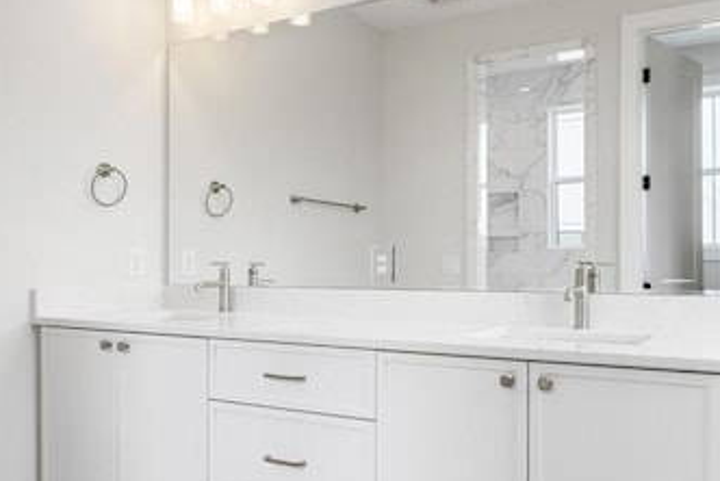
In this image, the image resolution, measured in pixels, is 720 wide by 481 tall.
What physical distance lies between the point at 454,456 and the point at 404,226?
97 cm

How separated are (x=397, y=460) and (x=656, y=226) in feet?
3.18

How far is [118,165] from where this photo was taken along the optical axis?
2765mm

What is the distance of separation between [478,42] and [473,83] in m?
0.13

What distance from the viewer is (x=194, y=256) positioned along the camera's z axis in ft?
9.38

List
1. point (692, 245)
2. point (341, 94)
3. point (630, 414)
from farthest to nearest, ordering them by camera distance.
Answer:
point (341, 94) > point (692, 245) > point (630, 414)

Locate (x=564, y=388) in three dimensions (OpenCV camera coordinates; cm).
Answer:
(43, 31, 139)

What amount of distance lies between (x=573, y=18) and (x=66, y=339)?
1921 millimetres

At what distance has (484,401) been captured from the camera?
58.7 inches

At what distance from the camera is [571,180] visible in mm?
1987

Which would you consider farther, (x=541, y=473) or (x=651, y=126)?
(x=651, y=126)

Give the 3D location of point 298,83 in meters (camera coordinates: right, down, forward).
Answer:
(-0.22, -0.58, 2.63)

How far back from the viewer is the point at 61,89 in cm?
258

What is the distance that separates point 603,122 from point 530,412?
3.13 ft

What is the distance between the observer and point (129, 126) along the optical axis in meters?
2.81

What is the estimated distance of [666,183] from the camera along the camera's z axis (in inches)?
73.3

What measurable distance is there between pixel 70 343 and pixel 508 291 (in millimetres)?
1452

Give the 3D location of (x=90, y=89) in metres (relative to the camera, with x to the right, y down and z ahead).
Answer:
(-0.97, -0.54, 2.68)

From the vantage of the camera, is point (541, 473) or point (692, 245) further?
point (692, 245)

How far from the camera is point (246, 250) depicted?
273 centimetres

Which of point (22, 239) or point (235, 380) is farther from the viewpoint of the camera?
point (22, 239)

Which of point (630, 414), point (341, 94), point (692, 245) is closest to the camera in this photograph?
point (630, 414)

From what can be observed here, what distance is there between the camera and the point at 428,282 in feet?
7.43
